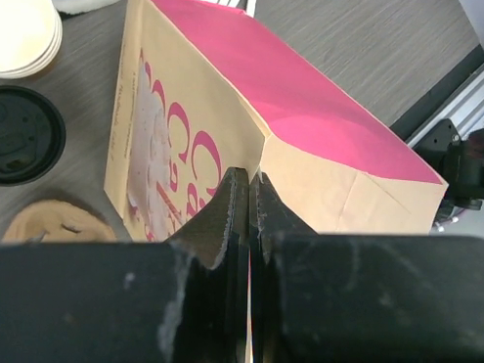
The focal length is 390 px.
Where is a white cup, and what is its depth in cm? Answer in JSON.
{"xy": [2, 22], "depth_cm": 30.0}
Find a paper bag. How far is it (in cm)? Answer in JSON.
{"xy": [214, 96], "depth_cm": 16.5}
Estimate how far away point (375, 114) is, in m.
0.591
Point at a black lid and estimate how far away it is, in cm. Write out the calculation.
Location: (6, 133)
Edges: (6, 86), (6, 185)
Span in pixels = 185 − 86 = 99 px
Real span ≈ 8.6 cm
Distance from the camera = focal length × real span ÷ span in pixels = 390 × 8.6 ÷ 99 = 33.9 cm
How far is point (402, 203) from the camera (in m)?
0.169
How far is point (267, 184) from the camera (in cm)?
12.3
